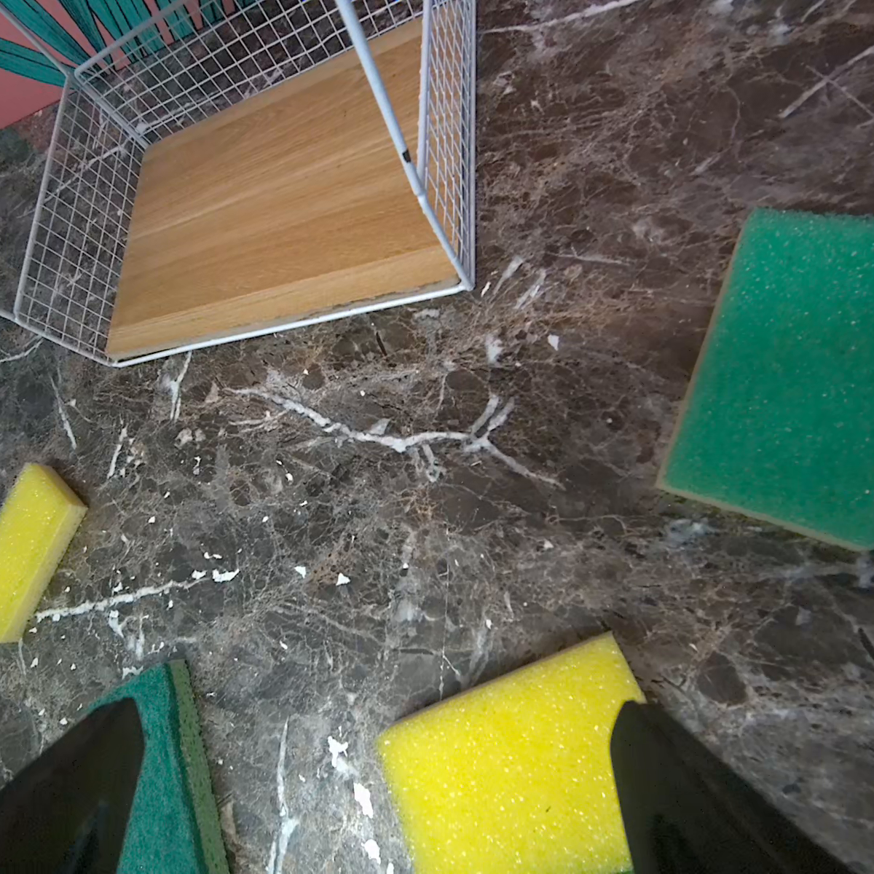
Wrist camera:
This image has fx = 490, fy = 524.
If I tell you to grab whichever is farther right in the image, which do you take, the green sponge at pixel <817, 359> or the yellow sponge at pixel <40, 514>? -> the green sponge
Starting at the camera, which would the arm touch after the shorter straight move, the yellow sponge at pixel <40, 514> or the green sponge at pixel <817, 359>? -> the green sponge
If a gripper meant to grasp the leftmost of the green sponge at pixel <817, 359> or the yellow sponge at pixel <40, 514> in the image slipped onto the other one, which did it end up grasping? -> the green sponge
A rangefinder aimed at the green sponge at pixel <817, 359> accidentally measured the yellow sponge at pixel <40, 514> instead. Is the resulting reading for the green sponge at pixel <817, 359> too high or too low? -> too high
